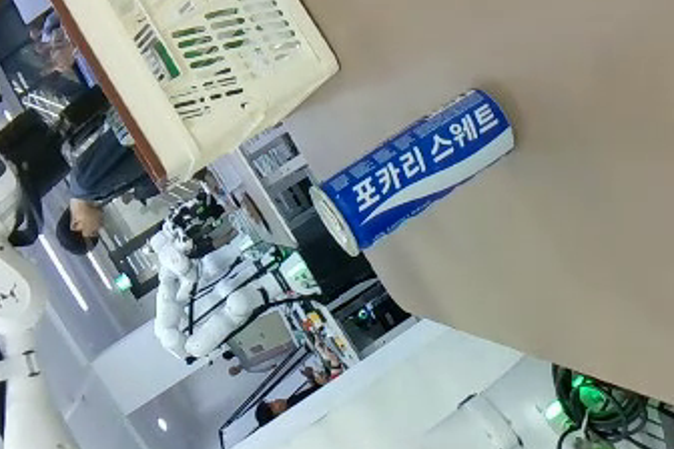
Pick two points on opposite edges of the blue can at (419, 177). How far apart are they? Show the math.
True size ~ 4.8 cm
Endpoints: (394, 137), (434, 199)
Size in pixels = sqrt((434 - 394)**2 + (199 - 137)**2) = 74 px
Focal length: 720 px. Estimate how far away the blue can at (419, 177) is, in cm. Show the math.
Depth = focal length * true size / size in pixels = 720 * 4.8 / 74 = 46.7 cm
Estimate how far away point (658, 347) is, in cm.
47.0
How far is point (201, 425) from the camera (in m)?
7.501
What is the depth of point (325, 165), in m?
0.997
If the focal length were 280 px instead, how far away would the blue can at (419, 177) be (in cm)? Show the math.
Depth = focal length * true size / size in pixels = 280 * 4.8 / 74 = 18.2 cm
